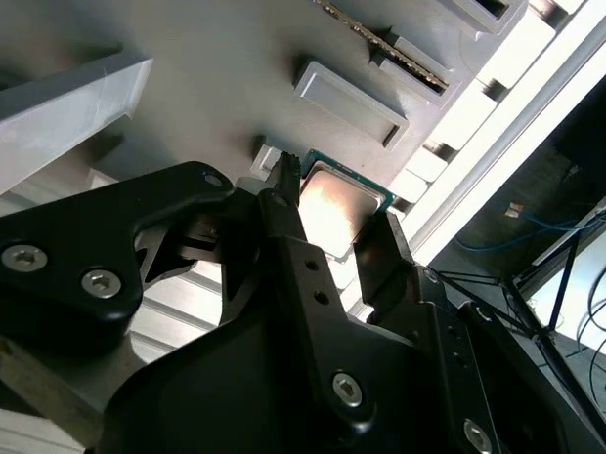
Operator: Please estimate how far the surface at (598, 276) lies from the surface at (106, 245).
Robot: Around 144.3 cm.
Operator: what is distance of the surface at (83, 238) to the camera
Robot: Around 7.4 cm.
Operator: From this vantage point, how far off is the surface at (591, 138)?
Robot: Around 97.9 cm.
Operator: Is distance camera to the surface at (106, 245) smaller than 20 cm?
Robot: Yes.
Operator: Which would the camera see as farther away: the surface at (63, 160) or the surface at (230, 389)?
Robot: The surface at (63, 160).
